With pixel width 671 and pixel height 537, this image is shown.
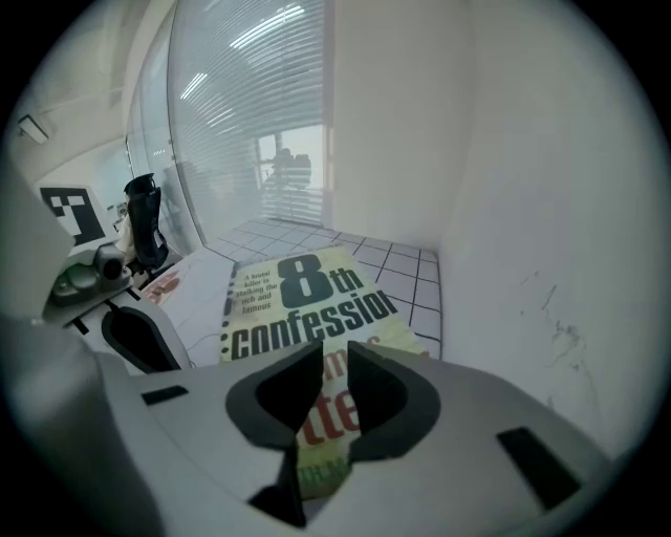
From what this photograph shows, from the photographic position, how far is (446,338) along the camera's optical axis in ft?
0.57

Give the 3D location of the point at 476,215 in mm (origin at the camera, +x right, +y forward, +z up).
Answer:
(198, 171, 71)

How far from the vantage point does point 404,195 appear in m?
0.30

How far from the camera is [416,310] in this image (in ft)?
0.71

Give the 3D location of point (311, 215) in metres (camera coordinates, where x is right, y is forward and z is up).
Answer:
(-0.067, 0.444, 0.148)

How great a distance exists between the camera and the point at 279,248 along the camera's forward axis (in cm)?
36.2

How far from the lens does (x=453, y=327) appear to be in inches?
6.54

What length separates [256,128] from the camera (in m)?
0.35

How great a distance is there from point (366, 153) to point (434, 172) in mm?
142

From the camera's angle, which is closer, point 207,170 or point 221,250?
point 221,250

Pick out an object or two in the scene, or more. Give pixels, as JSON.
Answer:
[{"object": "book", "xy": [315, 299]}]

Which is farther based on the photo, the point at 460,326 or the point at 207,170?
the point at 207,170

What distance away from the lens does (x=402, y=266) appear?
0.30 meters

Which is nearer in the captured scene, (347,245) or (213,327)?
(213,327)

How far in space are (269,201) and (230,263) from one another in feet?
0.88

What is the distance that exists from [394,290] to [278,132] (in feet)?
1.59

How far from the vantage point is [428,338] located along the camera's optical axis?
0.18 meters

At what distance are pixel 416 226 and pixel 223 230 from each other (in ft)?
2.88
